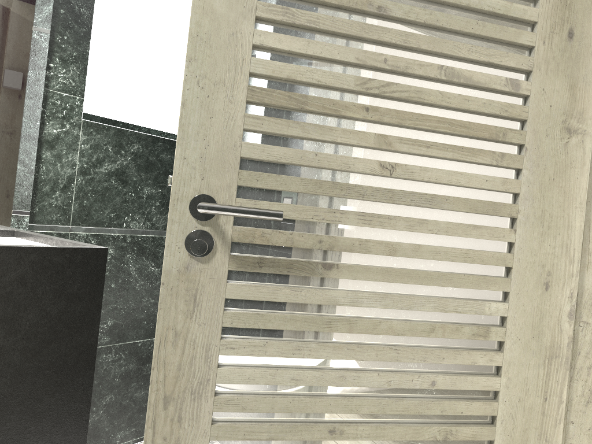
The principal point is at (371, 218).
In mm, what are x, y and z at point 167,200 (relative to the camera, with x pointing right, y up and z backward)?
(-1040, 91, -2571)

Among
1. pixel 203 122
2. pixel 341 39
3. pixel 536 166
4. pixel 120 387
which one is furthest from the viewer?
pixel 120 387

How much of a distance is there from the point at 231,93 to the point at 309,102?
18 cm

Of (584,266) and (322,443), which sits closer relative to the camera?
(322,443)

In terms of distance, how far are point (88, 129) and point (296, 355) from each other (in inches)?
64.2

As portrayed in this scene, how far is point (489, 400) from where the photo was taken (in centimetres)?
134

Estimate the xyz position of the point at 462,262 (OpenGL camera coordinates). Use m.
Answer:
(0.23, -0.11, -1.30)

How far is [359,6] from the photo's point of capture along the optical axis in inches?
48.3

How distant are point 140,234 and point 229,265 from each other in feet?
5.00

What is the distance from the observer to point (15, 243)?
1863 millimetres

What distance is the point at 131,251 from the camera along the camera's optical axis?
2431 millimetres

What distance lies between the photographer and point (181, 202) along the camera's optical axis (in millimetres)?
1136

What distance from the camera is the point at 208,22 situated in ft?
3.75

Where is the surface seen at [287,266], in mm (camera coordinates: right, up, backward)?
(-201, -114, -1196)

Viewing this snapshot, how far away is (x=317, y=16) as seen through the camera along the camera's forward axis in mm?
1203

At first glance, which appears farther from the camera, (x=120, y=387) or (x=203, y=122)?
(x=120, y=387)

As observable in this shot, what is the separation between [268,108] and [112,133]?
1.45 metres

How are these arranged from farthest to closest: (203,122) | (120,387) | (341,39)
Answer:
1. (120,387)
2. (341,39)
3. (203,122)

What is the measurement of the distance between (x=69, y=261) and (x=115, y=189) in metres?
0.82

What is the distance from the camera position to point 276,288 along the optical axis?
1191 mm

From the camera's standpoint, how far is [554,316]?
4.50 feet

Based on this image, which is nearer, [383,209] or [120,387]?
[383,209]

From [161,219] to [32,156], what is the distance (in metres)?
0.67
